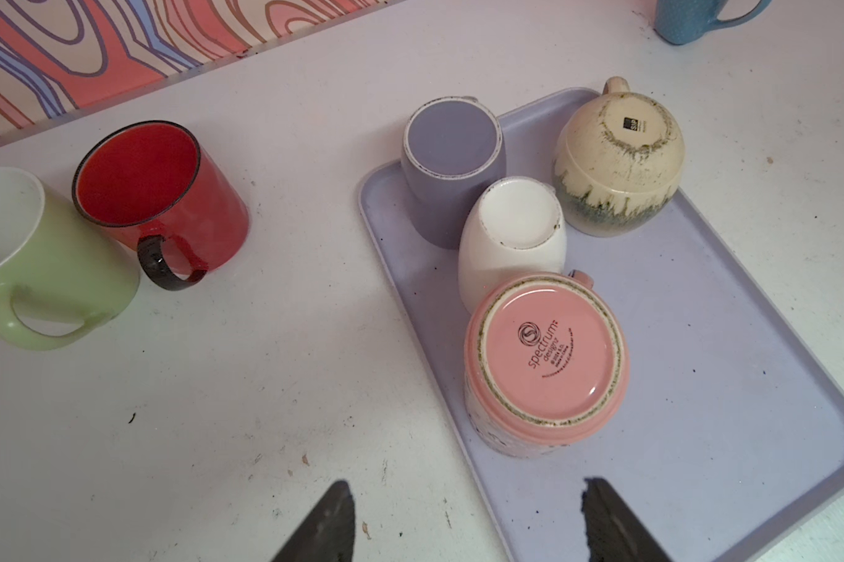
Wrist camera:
Prompt: Would it be wrong to say the gripper is to the right of the pink mug near [547, 356] in the wrist camera image?
Response: yes

Prompt: To approach the pink mug near [547, 356] from its side facing away from the gripper, should you come in from the left or right, in the camera's view?
Response: right

Prompt: Which of the pink mug near [547, 356] or the inverted white mug near [511, 227] leaves more empty space between itself and the top of the image?
Response: the pink mug

